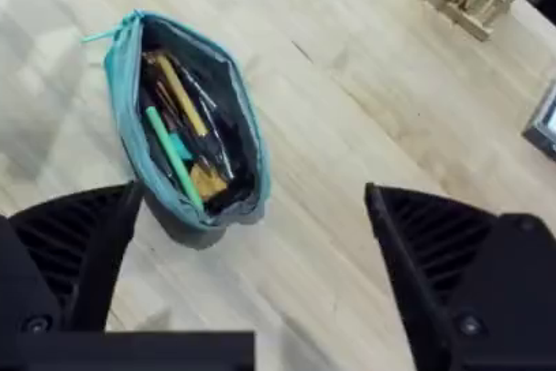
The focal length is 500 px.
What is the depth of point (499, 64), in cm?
62.9
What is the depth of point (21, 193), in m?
0.464
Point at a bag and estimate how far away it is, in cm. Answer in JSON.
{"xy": [147, 32], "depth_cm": 47.7}
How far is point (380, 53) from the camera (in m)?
0.599
